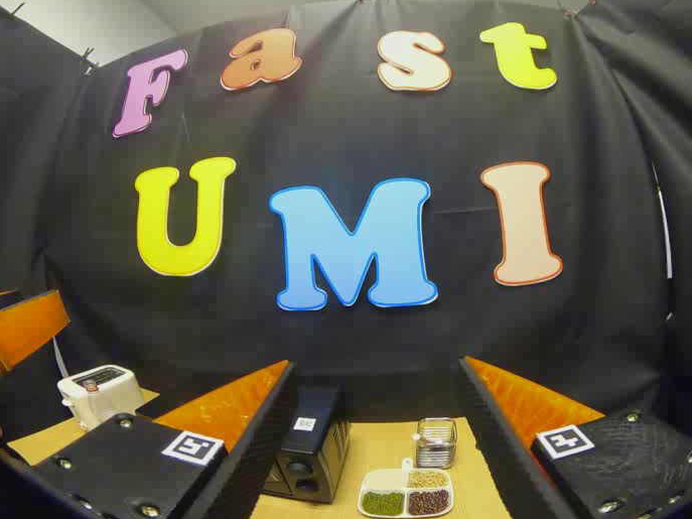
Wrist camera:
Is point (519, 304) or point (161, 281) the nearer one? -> point (519, 304)
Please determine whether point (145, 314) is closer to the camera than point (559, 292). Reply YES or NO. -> NO
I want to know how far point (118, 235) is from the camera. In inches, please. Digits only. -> 28.6
